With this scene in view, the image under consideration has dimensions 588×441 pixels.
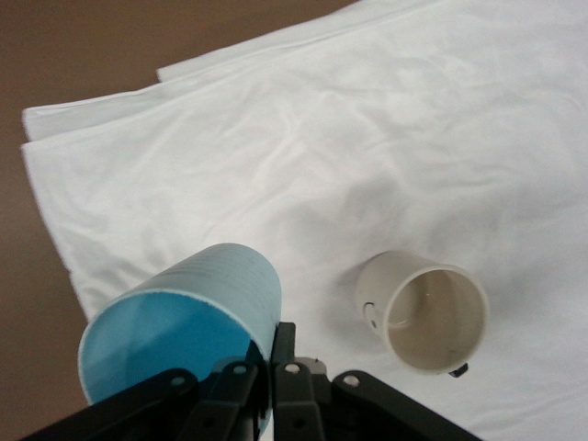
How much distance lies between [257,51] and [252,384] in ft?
0.97

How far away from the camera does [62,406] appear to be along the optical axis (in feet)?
1.16

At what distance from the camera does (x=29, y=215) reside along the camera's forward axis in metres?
0.32

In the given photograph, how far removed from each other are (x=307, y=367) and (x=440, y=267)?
0.20m

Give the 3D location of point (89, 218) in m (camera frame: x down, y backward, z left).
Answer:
(-0.006, -0.320, 0.188)

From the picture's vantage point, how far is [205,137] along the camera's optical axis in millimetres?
326

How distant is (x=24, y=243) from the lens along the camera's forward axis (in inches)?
12.79

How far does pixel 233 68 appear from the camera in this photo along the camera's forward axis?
1.052 feet

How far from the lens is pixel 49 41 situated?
11.95 inches

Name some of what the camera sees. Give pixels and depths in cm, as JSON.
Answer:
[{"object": "mug", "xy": [427, 309], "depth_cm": 36.6}, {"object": "blue cup", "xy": [184, 322], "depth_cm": 20.0}]

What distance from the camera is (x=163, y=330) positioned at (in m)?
0.19

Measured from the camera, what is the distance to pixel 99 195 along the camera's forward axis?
0.32 metres

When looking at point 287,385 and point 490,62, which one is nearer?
point 287,385

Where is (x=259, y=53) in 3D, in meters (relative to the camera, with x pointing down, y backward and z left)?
(-0.155, -0.321, 0.034)

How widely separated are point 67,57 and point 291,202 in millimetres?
234

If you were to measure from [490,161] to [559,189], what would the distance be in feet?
0.29

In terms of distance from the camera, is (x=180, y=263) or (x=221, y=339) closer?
(x=180, y=263)

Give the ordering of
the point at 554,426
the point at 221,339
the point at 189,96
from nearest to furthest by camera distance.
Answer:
the point at 221,339 < the point at 189,96 < the point at 554,426
